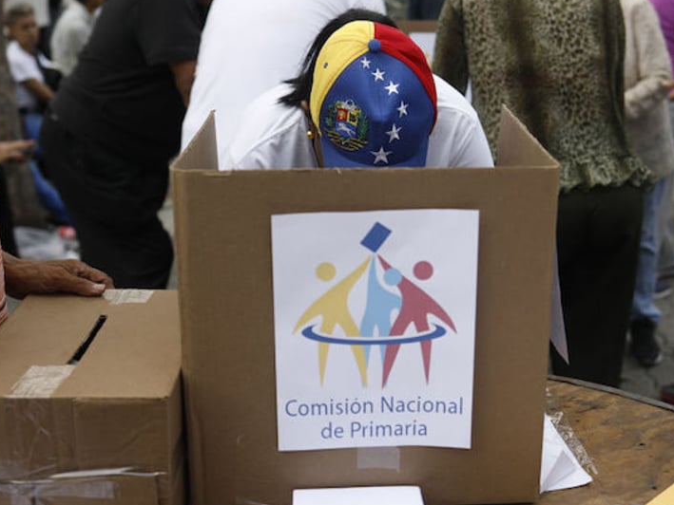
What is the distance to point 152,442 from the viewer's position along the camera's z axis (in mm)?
1123

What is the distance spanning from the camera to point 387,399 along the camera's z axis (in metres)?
1.20

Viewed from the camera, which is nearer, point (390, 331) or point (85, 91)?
point (390, 331)

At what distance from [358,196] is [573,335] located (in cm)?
186

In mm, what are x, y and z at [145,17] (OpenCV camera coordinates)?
(-615, -757, 3013)

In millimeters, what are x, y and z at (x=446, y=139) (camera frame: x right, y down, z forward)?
(202, -210, 1742)

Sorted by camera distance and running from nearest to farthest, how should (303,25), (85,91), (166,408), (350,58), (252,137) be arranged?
1. (166,408)
2. (350,58)
3. (252,137)
4. (303,25)
5. (85,91)

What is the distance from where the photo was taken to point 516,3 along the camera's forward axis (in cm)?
251

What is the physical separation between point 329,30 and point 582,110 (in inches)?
38.8

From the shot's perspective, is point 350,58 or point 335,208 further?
point 350,58

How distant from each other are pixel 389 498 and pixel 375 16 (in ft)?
3.58

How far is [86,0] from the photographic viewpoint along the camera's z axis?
7401 millimetres

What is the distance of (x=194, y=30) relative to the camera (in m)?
3.02

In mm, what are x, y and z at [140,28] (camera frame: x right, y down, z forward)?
(-638, -729, 3036)

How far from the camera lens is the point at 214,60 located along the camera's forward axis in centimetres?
247

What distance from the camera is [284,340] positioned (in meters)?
1.17

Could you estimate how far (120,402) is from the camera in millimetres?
1108

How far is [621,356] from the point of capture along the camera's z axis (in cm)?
288

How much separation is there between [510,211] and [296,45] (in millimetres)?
1414

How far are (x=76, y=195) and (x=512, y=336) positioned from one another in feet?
8.00

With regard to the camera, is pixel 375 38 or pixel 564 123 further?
pixel 564 123

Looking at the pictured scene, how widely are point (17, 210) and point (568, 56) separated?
3.69m

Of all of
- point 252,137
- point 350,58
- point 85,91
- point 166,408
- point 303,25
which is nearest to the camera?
point 166,408
